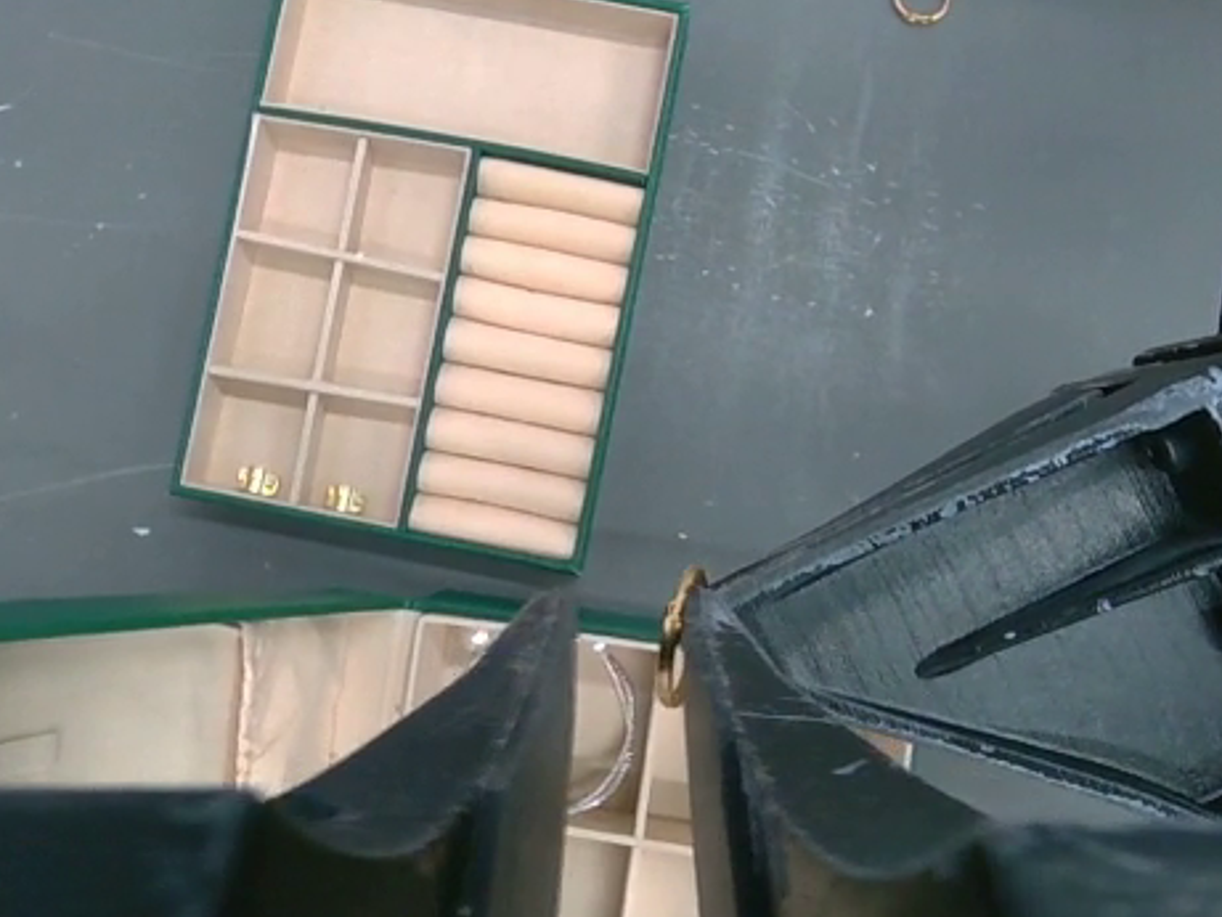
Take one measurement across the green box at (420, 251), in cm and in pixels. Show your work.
Actual size ~ 15.5 cm
Edge pixels: (232, 215), (633, 292)
Size in pixels = sqrt((633 - 232)**2 + (292 - 215)**2) = 408 px
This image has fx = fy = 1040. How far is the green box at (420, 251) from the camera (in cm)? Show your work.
Distance from the camera = focal length * actual size / size in pixels = 1040 * 15.5 / 408 = 39.5 cm
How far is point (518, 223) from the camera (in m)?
0.39
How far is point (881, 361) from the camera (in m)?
0.40
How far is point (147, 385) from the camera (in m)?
0.41
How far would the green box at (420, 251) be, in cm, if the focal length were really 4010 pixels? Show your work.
Distance from the camera = focal length * actual size / size in pixels = 4010 * 15.5 / 408 = 152.3 cm
